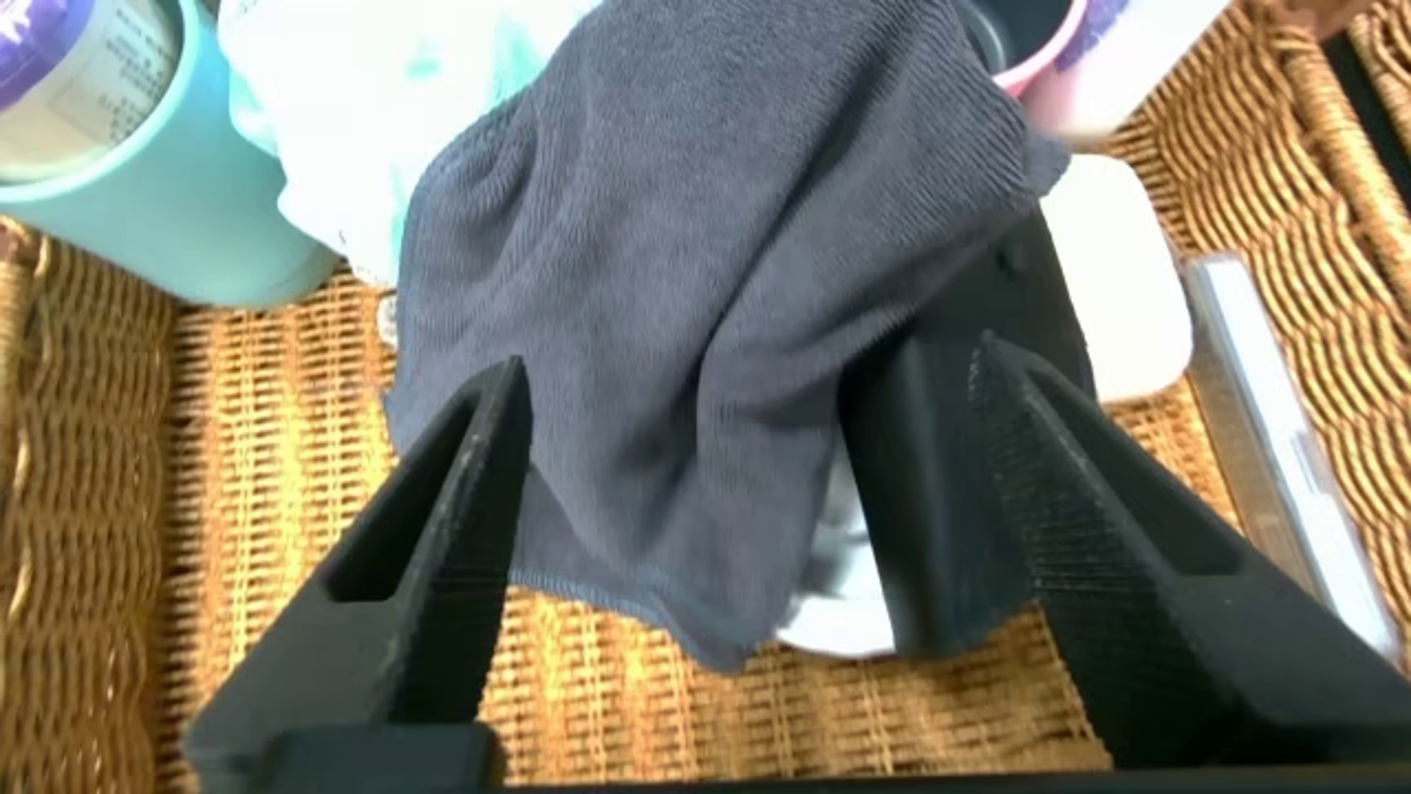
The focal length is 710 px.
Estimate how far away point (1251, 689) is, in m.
0.066
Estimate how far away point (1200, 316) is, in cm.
22.8
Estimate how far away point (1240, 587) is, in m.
0.076
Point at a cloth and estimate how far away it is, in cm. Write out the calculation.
Position in the image: (706, 287)
Edges: (470, 129), (847, 361)
Apparent size = √((847 - 470)² + (361 - 129)²) = 443 px
Physical size ≈ 10.5 cm
Depth = focal length · physical size / apparent size = 710 · 10.5 / 443 = 16.8 cm
